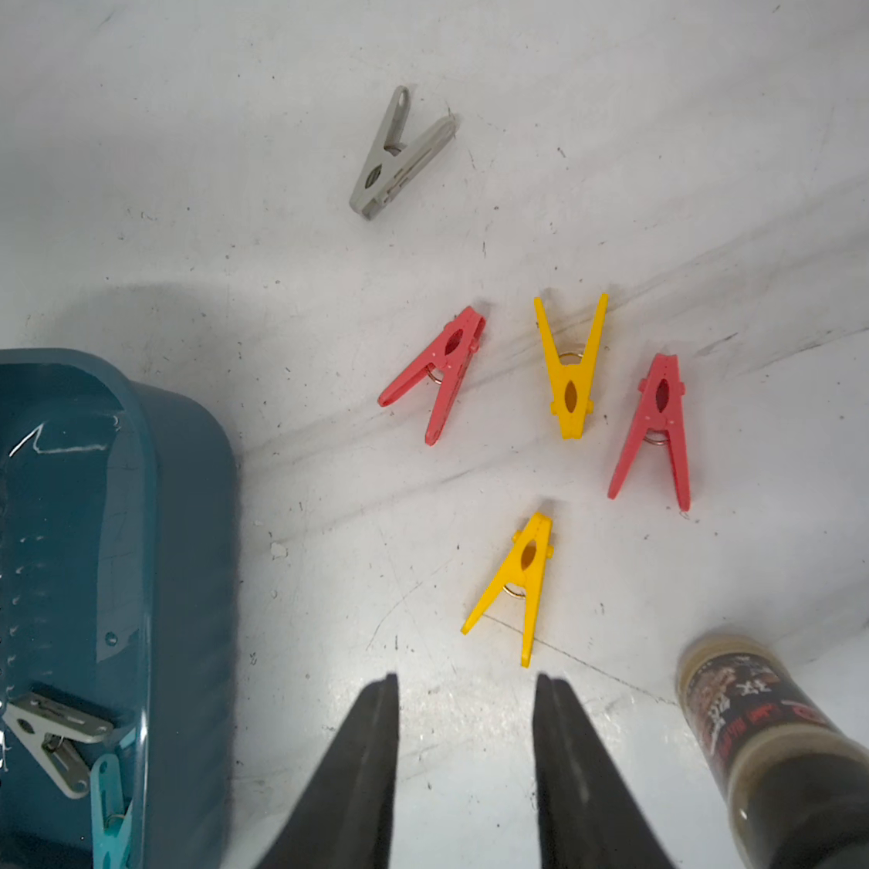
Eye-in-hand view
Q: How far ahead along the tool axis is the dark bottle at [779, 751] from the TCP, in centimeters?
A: ~1.6 cm
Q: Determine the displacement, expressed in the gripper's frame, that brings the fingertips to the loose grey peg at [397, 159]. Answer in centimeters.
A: 3.5 cm to the left, then 7.9 cm up, then 19.7 cm forward
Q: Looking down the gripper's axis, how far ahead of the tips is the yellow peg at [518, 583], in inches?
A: ~3.6 in
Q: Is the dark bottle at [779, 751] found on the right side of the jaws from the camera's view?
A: Yes
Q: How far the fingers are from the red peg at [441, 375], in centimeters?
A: ~15.0 cm
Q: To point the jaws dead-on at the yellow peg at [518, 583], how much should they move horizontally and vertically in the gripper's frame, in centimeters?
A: 1.8 cm to the right, then 6.0 cm down
